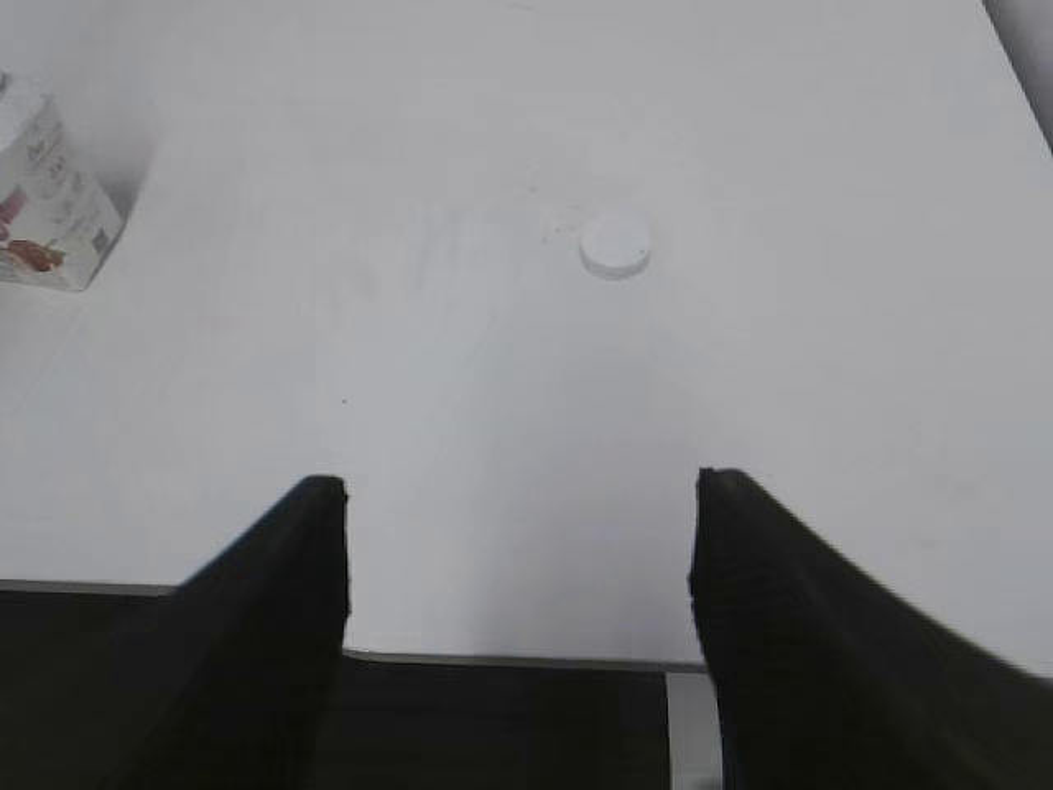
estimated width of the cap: 4.0 cm
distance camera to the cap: 45.1 cm
